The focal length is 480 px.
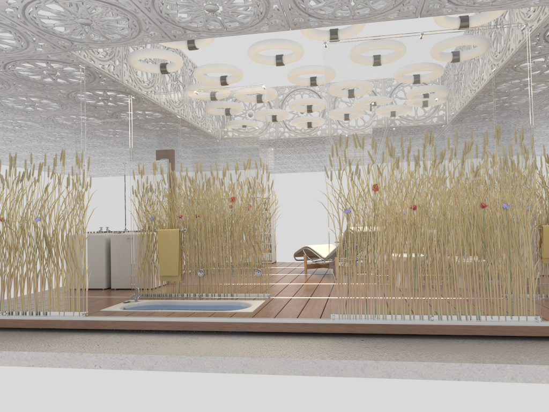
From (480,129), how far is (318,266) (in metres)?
4.64

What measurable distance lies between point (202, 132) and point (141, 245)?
163 centimetres

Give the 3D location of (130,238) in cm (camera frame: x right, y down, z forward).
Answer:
(-208, 47, 684)

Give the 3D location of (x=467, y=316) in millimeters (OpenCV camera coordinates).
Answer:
(1697, 972, 4174)

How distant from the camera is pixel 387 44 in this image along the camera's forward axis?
14.3 ft

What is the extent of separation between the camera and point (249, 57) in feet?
19.7

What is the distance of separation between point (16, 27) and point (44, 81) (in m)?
0.65

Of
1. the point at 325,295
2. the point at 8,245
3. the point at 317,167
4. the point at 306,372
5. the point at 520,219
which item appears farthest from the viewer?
the point at 317,167

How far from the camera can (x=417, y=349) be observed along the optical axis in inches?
155

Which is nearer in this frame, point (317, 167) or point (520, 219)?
point (520, 219)

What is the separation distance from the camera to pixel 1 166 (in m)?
5.04

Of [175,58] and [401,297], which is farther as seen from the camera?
[175,58]

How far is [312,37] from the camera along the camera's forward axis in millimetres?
5396

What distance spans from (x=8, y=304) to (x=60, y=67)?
254 centimetres

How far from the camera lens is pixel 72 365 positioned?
13.4 ft

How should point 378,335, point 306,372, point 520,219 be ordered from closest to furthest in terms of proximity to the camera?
point 306,372, point 520,219, point 378,335

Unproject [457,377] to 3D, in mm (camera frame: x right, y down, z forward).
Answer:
(1364, 1276, 3542)

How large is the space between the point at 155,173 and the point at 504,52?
412 cm

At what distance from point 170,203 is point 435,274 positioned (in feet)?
11.0

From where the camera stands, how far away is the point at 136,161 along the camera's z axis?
611 cm

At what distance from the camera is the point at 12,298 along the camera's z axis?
4974 millimetres

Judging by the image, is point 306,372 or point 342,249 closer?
point 306,372

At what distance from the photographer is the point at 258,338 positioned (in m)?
4.45
